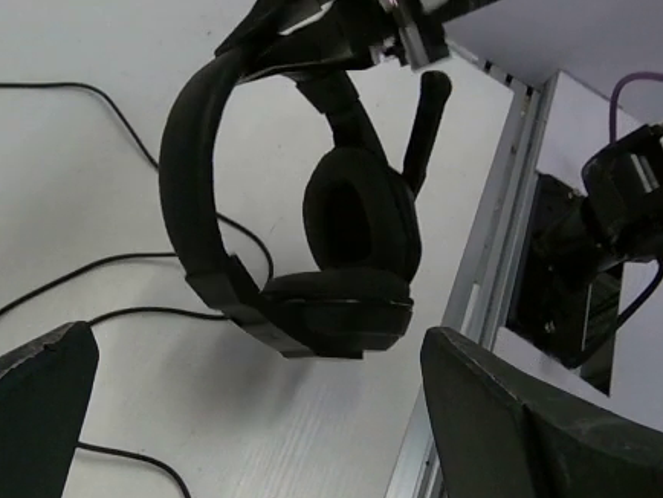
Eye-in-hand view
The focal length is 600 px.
| the earcup @ (358, 205) horizontal side vs hand | Right. |
| the headphones left-right relation to gripper | Right. |
| forward reach from the fingertips to the earcup @ (358, 205) | 17 centimeters. |
